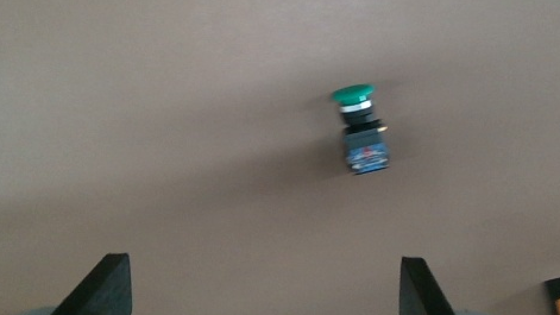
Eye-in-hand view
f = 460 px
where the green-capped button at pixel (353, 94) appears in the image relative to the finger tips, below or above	above
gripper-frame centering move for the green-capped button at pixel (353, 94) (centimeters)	6.1 to the right, then 3.7 up
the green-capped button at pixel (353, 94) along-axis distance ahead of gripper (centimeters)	25.6
